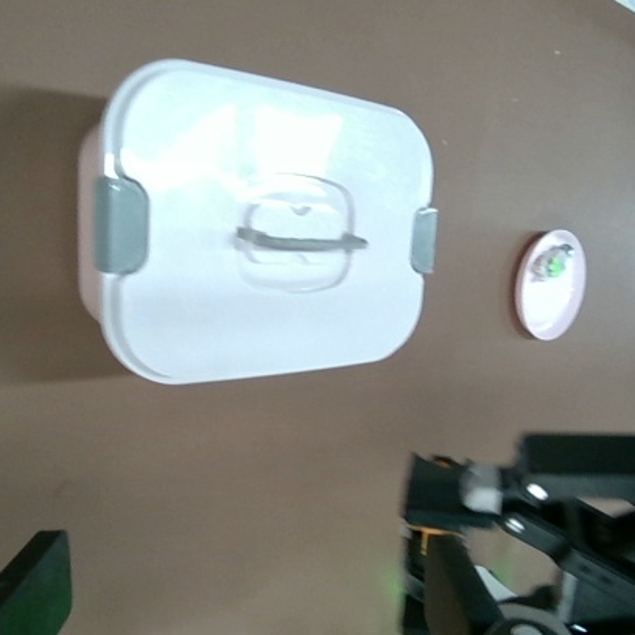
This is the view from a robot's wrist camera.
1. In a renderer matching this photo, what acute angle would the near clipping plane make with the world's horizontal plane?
about 40 deg
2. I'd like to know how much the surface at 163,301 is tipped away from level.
about 2 deg
